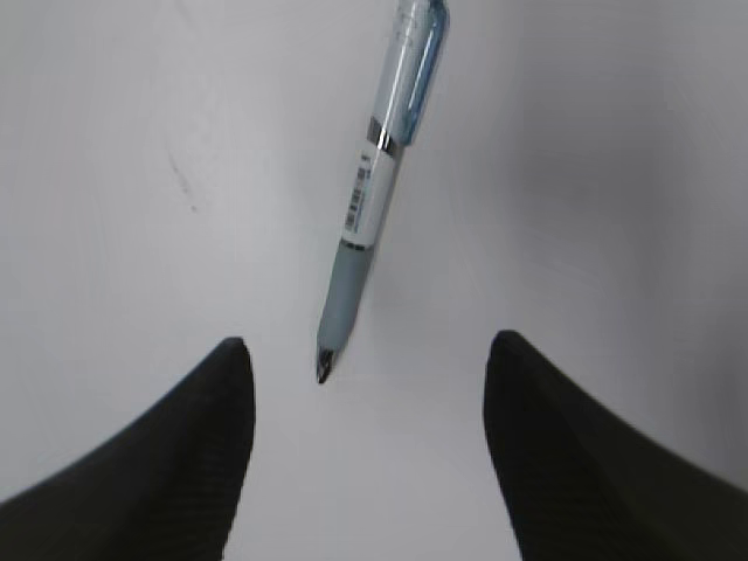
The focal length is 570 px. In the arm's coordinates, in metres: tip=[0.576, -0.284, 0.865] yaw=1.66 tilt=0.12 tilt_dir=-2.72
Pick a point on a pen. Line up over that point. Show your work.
Pen: at (422, 20)
Where the gripper would land: (374, 264)
Error right in the picture ≈ 0.014 m
Error up in the picture ≈ 0.076 m
Picture right, in the arm's axes = (cos(yaw), sin(yaw)) = (cos(1.66), sin(1.66)) = (-0.089, 0.996)
Picture up, in the arm's axes = (-sin(yaw), cos(yaw)) = (-0.996, -0.089)
Move = error right · picture right + error up · picture up = 0.014 · (-0.089, 0.996) + 0.076 · (-0.996, -0.089) = (-0.077, 0.007) m
New position = tip + move = (0.576, -0.284) + (-0.077, 0.007) = (0.499, -0.277) m
Length of the move = √((-0.077)² + 0.007²) = 0.077 m
Lined up already (within 0.02 m)? 0.077 ≥ 0.02, so no
